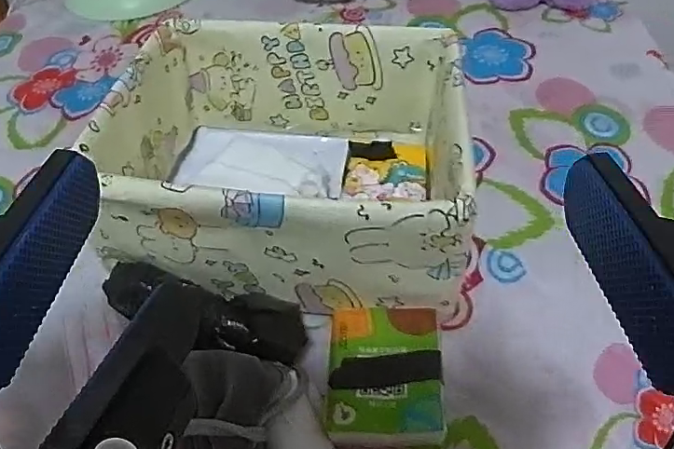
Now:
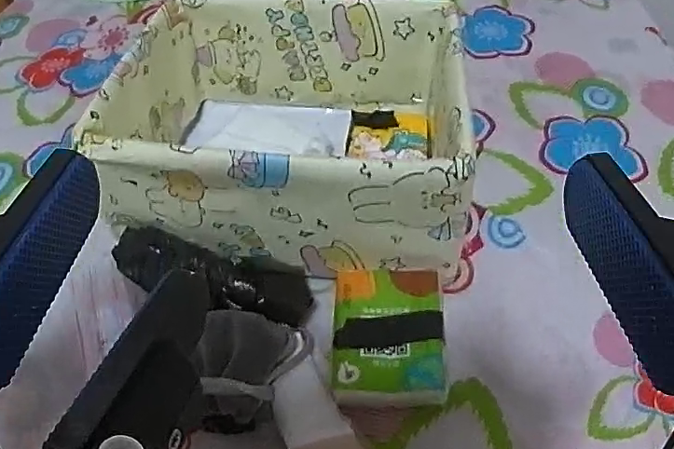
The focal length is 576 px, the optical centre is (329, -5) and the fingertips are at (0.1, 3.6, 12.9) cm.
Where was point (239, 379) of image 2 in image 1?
[232, 421]
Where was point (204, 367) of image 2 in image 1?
[198, 407]
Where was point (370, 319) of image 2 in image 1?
[367, 358]
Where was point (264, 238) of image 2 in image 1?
[258, 276]
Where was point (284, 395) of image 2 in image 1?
[279, 436]
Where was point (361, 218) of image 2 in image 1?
[357, 258]
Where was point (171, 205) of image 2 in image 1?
[162, 242]
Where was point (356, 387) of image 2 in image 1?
[352, 428]
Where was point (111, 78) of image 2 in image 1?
[103, 108]
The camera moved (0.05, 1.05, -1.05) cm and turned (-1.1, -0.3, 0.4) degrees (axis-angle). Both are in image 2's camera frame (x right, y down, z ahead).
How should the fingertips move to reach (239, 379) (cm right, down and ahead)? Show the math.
Same point in image 1: (232, 421)
Lens distortion: too large to triangulate
Depth ~ 20.3 cm
Right of the camera ~ -3.9 cm
Down from the camera ~ 16.4 cm
Offset = (right, down, depth) - fingertips = (-3.9, 16.4, 20.3) - (0.1, 3.6, 12.9) = (-4.0, 12.8, 7.4) cm
Would closing now pinch that exact spot? no
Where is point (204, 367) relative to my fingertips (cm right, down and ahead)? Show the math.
Same point in image 1: (198, 407)
Lens distortion: too large to triangulate
Depth ~ 21.0 cm
Right of the camera ~ -5.5 cm
Down from the camera ~ 16.4 cm
Offset = (right, down, depth) - fingertips = (-5.5, 16.4, 21.0) - (0.1, 3.6, 12.9) = (-5.6, 12.8, 8.1) cm
Would closing now pinch that exact spot? no
